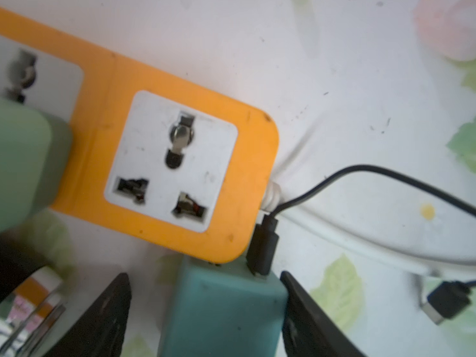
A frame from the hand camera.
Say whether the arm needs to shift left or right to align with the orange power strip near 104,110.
My answer: left.
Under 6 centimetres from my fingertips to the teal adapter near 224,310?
Yes.
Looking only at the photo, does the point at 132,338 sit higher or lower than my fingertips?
The point at 132,338 is lower in the photo.
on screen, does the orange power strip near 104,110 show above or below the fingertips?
The orange power strip near 104,110 appears above the fingertips in the picture.
